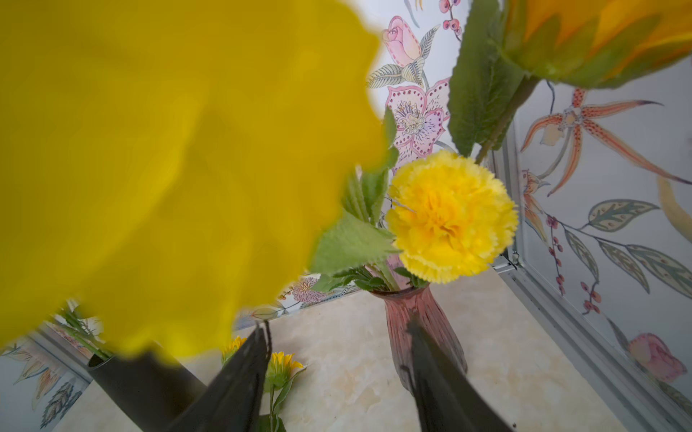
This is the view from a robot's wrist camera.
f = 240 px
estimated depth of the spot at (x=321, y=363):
18.2 inches
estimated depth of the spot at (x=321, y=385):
16.9 inches
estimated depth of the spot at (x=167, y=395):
16.1 inches
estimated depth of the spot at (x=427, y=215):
5.0 inches
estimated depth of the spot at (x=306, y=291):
23.7 inches
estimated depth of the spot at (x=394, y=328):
12.5 inches
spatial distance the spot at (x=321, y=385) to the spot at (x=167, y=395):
10.2 inches
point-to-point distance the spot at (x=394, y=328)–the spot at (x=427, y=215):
9.5 inches
